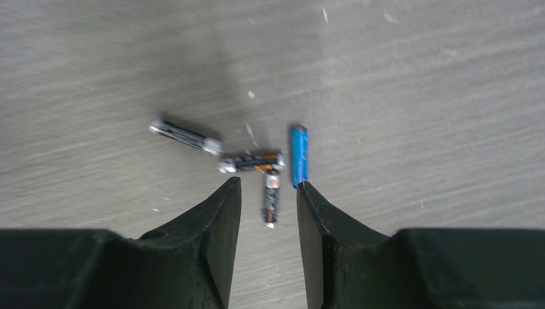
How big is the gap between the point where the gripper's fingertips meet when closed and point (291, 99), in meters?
0.061

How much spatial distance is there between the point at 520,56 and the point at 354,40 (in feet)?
0.396

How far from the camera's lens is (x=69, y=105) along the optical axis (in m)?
0.162

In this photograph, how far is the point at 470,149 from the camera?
0.690 ft

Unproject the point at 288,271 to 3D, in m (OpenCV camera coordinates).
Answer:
(0.012, 0.096, 0.229)

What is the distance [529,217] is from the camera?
24.4 cm

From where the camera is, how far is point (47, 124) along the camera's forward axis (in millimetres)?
164

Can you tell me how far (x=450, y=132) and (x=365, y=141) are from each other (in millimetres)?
66

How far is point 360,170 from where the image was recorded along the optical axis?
203 mm

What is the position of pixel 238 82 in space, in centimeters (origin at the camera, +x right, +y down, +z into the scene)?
(-2.2, -4.5, 17.0)

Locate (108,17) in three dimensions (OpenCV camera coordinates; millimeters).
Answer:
(-89, -74, 149)

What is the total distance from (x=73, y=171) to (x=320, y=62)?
0.561 ft

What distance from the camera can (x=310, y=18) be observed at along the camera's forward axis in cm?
16.2

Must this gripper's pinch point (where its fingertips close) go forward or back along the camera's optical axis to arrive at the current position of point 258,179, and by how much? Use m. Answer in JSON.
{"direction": "forward", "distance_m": 0.046}

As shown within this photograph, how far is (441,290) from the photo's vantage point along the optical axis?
3.0 cm

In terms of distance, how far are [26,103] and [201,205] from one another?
0.447 ft

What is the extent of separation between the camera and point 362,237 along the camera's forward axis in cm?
7.4

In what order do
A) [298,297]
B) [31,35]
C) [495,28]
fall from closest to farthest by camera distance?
[31,35] < [495,28] < [298,297]

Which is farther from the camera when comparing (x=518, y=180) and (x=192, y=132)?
(x=518, y=180)

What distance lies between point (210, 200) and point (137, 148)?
0.093 metres

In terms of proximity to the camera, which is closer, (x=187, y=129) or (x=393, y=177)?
(x=187, y=129)

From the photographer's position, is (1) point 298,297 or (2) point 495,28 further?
(1) point 298,297

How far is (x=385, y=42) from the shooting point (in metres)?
0.173

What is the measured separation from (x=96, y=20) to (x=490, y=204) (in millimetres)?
313

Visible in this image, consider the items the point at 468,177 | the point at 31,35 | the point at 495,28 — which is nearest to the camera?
the point at 31,35

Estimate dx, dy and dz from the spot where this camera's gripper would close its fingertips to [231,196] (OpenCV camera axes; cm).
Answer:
(-1.5, 0.0, -3.4)

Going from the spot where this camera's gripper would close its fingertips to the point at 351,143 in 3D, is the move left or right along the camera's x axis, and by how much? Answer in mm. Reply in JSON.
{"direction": "right", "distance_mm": 57}
